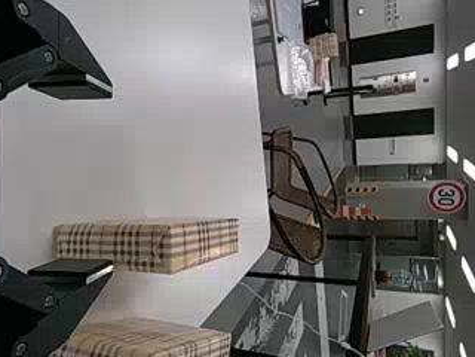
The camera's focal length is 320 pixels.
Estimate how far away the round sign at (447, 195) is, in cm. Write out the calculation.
Actual size ≈ 42.5 cm
Opposite edges: (447, 182), (447, 213)
Size in pixels = 213 − 182 = 31 px
Depth = focal length × actual size / size in pixels = 320 × 42.5 / 31 = 438.7 cm
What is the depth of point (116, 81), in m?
0.309
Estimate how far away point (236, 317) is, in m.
2.304
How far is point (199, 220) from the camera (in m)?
0.237
